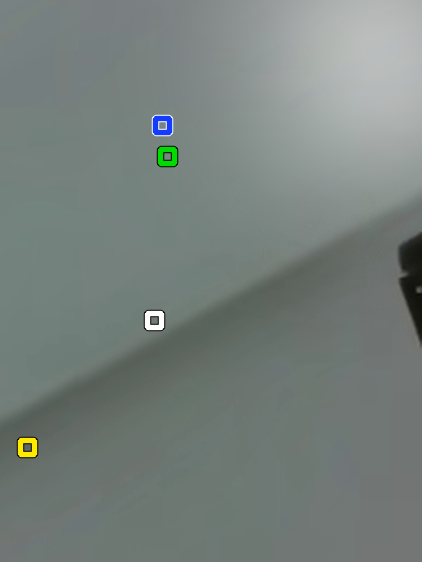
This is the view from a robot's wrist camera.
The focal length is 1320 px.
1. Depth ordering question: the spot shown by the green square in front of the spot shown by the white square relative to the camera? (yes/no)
yes
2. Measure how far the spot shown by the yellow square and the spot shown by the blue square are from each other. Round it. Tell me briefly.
About 24cm, straight-line.
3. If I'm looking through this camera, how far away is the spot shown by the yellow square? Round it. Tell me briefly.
Maybe 81cm.
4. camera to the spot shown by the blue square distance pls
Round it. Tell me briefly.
Depth: 67cm.
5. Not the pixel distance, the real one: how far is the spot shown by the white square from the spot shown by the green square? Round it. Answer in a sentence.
I get 16cm.
